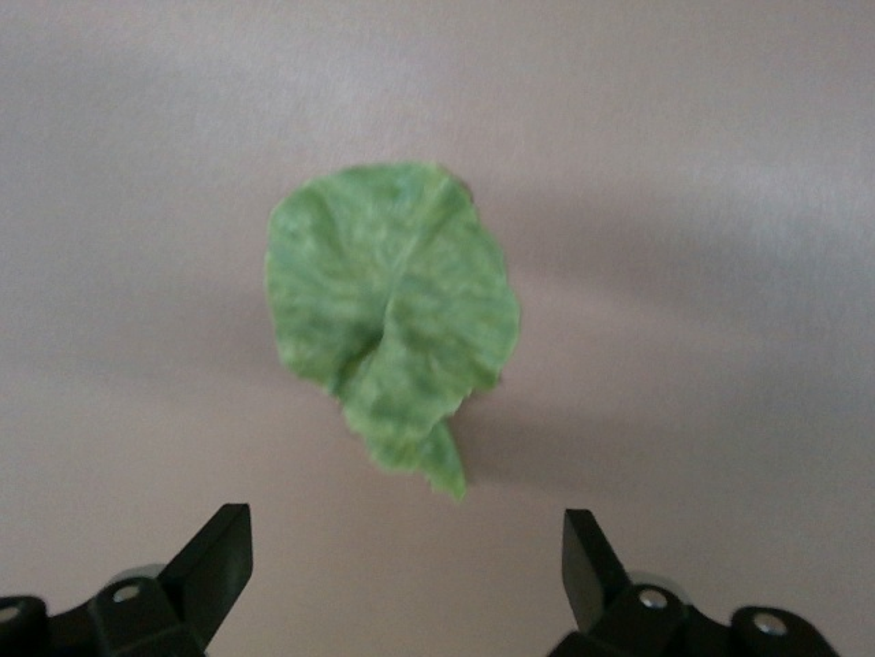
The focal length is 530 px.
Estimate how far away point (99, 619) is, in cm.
9.7
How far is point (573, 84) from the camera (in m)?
0.20
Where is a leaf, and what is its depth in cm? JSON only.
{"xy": [393, 301], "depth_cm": 22.6}
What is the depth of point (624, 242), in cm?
21.6
